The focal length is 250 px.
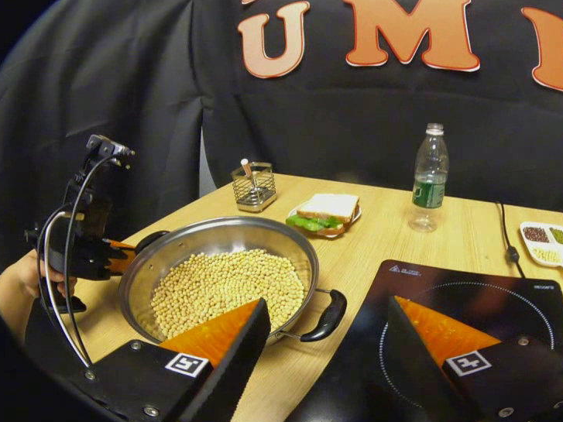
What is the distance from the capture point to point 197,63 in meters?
0.777

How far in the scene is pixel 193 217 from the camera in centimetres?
59.3

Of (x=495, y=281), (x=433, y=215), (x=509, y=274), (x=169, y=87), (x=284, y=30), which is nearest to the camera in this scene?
(x=495, y=281)

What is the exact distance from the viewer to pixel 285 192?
67.0 centimetres

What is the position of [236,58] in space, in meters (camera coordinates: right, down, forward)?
(-0.190, -0.600, 0.717)

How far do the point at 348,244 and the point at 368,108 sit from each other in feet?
1.440

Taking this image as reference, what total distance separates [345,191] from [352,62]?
0.406 meters

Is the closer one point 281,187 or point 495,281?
point 495,281

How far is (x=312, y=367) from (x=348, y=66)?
731mm

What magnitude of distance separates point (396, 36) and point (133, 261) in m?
0.755

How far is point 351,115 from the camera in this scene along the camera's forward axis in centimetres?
63.7

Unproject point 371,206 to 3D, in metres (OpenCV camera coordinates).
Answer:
(0.203, -0.011, 0.537)

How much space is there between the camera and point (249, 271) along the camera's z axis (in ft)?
1.159

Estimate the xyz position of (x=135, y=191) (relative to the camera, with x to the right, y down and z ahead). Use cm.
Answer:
(-57.1, -7.2, 83.5)

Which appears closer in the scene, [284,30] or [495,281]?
[495,281]

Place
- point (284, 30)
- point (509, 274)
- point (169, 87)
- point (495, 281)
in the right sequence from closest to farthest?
point (495, 281) → point (509, 274) → point (284, 30) → point (169, 87)

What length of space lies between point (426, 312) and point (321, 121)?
2.304ft

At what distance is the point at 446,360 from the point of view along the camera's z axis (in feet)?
0.202

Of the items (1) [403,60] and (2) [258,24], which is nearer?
(1) [403,60]

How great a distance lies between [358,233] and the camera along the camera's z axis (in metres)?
0.449

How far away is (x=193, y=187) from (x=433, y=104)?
94.5 cm

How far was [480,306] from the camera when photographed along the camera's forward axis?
18.8cm

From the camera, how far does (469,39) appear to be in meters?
0.316
